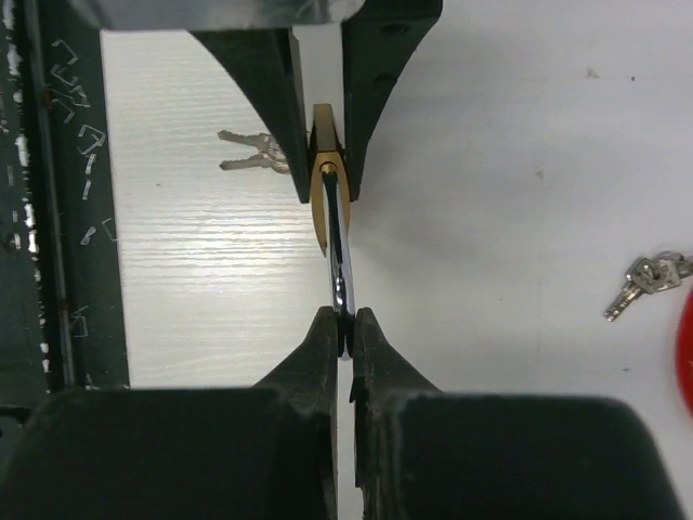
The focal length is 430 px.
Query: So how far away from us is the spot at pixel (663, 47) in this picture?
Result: 9.1 inches.
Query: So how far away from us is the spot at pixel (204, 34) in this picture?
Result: 4.2 inches.
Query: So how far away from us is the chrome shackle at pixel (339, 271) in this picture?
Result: 5.6 inches.
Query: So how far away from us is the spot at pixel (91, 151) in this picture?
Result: 9.7 inches.
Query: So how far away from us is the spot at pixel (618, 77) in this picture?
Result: 9.1 inches.
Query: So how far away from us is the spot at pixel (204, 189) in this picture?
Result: 9.2 inches.
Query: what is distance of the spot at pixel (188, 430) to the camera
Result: That's 1.3 inches.
